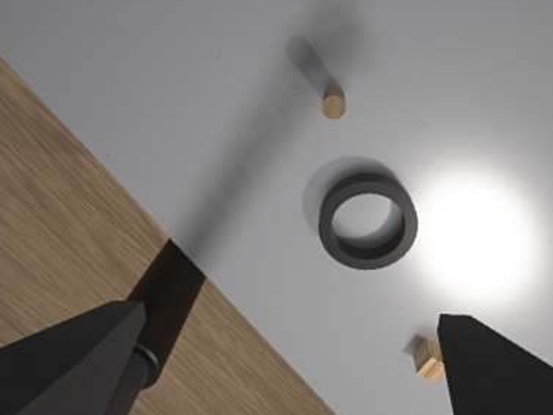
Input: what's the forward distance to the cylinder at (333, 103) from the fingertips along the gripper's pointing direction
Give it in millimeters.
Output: Around 280 millimeters
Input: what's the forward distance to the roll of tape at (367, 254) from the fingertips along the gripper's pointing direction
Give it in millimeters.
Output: Around 313 millimeters
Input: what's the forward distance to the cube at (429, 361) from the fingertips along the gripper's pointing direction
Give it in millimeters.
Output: Around 297 millimeters
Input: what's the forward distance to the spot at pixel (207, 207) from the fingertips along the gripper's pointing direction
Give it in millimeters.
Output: Around 325 millimeters
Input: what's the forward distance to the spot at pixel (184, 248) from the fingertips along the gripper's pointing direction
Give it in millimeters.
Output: Around 325 millimeters
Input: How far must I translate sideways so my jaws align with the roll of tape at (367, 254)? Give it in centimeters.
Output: 4.4 centimeters to the right
